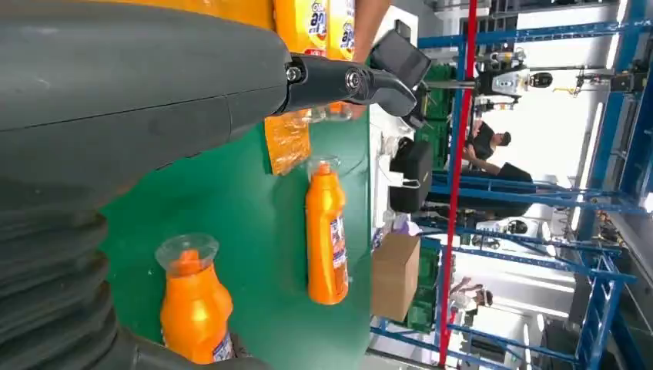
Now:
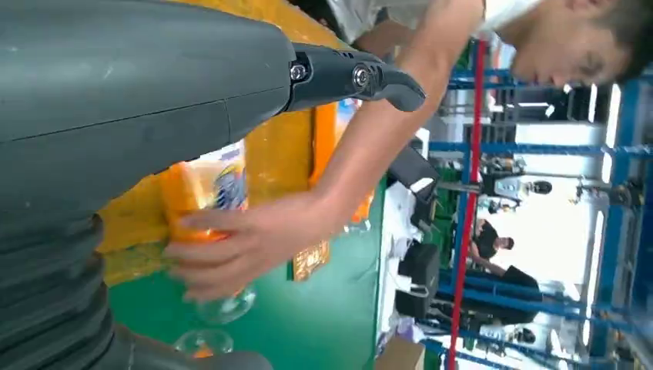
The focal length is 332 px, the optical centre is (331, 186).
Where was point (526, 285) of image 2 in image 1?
[521, 180]
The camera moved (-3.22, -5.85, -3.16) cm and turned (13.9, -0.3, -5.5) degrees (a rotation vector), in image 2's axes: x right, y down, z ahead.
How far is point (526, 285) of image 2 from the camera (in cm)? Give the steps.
Match in image 1: (521, 180)
Lens distortion: small
With the camera's turn undone = (521, 180) rotated by (-13.9, 0.3, 5.5) degrees = (525, 281)
Disparity in y = 281 - 285 = -4 px, too small to triangulate
Depth by eye ≈ 269.9 cm
